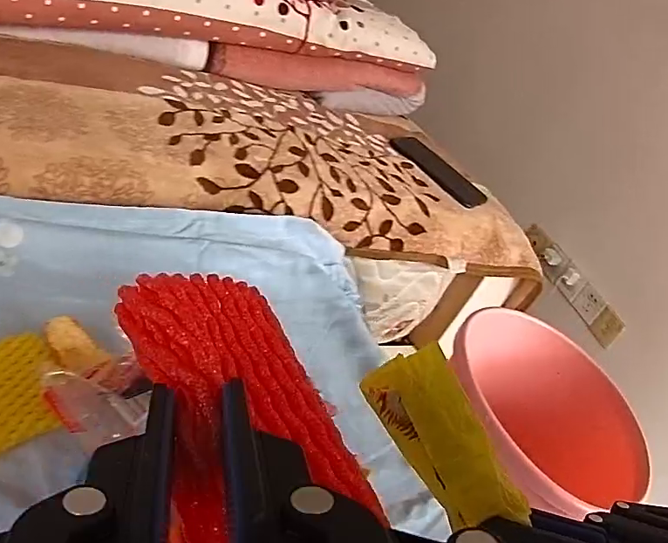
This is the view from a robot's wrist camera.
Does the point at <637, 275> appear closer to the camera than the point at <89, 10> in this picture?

no

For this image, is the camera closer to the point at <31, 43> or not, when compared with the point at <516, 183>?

yes

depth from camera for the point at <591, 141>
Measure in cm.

142.5 cm

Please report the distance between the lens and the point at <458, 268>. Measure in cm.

64.8 cm

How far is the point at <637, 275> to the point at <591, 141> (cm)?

39.9 cm

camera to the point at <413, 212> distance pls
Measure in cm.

62.3 cm

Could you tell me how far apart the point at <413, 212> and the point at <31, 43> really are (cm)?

48.3 cm

